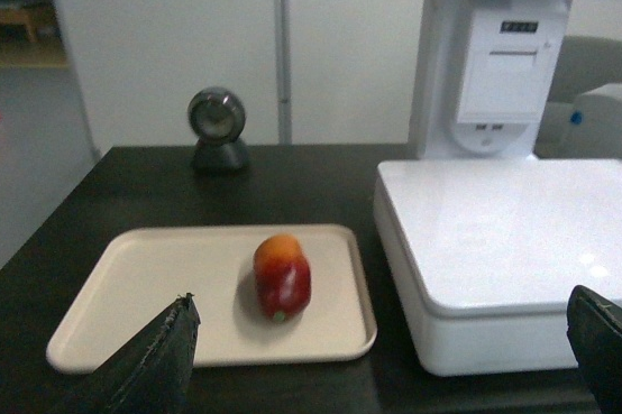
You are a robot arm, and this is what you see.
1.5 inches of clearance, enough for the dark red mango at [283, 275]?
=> No.
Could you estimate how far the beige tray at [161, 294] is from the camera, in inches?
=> About 19.3 inches.
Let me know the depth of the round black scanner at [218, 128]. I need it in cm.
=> About 73.5 centimetres.
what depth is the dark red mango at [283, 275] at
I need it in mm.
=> About 439 millimetres.
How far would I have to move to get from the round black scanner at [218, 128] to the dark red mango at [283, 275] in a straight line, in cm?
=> About 38.4 centimetres.
